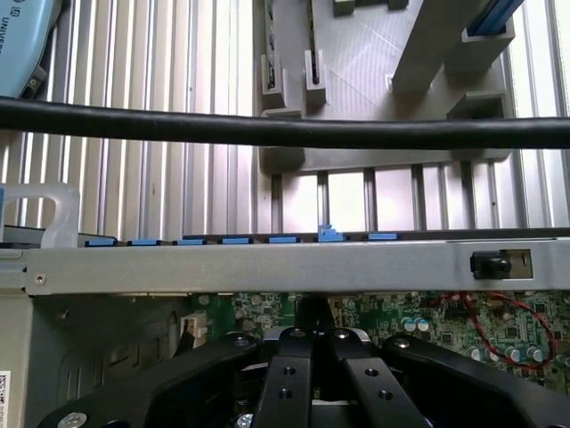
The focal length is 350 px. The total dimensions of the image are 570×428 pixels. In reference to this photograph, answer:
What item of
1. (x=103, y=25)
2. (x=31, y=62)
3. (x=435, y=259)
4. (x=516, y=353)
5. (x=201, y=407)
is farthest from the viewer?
(x=103, y=25)

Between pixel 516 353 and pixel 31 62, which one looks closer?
pixel 516 353

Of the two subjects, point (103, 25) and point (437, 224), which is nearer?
point (437, 224)

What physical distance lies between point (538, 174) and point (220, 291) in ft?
0.941

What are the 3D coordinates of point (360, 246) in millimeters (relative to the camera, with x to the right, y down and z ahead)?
(26, 10, 121)

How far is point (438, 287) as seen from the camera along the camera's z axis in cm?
11.7

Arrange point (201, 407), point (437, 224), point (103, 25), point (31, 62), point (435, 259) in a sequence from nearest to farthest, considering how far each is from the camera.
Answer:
point (201, 407)
point (435, 259)
point (437, 224)
point (31, 62)
point (103, 25)

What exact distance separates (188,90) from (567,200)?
335mm

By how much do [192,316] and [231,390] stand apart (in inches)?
6.74

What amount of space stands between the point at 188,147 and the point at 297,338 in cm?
24.4

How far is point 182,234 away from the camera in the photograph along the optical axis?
0.304 meters

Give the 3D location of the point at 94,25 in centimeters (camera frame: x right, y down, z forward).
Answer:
(-18.6, -18.9, 34.0)

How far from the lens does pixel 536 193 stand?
282 millimetres

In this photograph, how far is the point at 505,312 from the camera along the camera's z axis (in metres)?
0.252

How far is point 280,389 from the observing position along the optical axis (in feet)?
0.261

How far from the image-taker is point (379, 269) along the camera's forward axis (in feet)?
0.391

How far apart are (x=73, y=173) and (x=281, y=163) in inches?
7.68

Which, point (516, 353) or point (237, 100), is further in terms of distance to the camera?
point (237, 100)

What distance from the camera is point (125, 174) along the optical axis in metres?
0.317

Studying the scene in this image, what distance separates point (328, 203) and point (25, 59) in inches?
11.65

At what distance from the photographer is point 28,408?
133 millimetres

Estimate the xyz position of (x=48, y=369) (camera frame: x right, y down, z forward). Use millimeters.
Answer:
(-96, 62, 142)

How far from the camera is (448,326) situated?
255 millimetres
